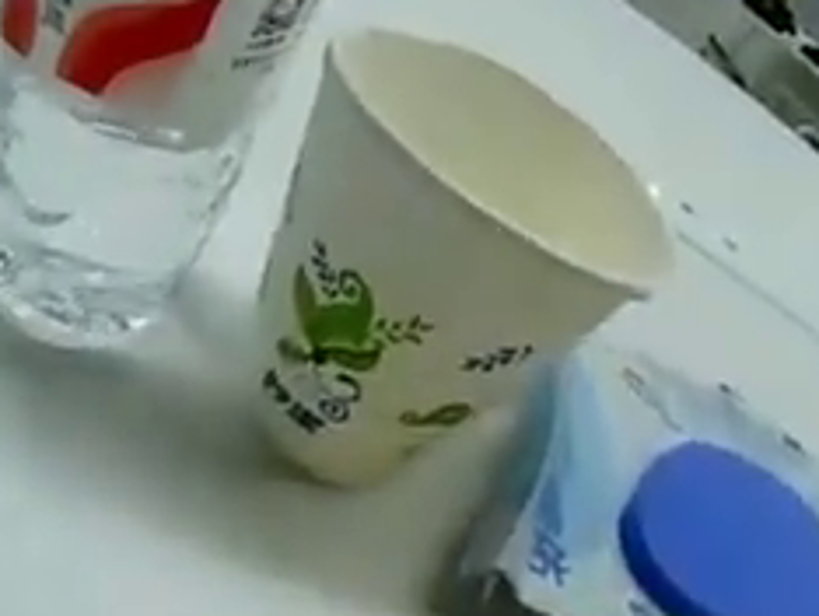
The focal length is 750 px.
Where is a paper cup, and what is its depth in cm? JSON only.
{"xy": [460, 236], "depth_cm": 11.0}
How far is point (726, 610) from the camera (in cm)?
19.5
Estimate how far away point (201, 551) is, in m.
0.136
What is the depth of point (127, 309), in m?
0.143
